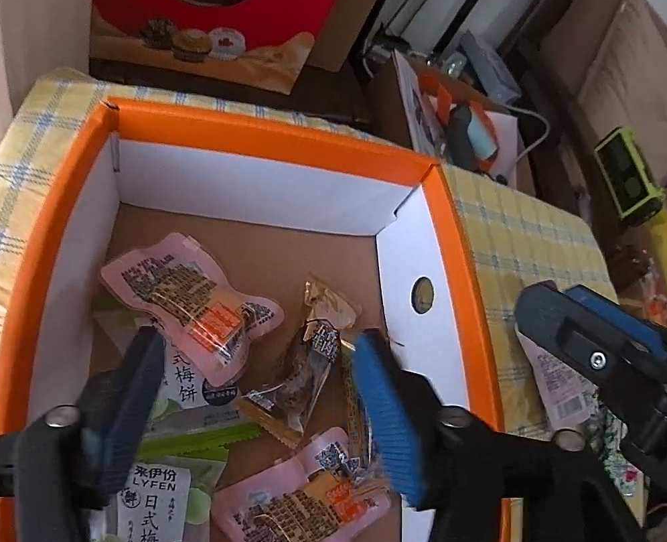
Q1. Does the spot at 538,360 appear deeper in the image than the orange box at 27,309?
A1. Yes

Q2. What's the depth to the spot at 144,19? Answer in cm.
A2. Roughly 40.8 centimetres from the viewpoint.

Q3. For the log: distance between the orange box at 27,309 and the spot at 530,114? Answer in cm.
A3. The distance is about 96.1 centimetres.

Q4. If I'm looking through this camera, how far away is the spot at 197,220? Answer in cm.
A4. 22.1 centimetres or so.

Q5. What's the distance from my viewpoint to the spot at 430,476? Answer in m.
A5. Around 0.070 metres.

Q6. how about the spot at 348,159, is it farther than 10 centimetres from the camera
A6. Yes

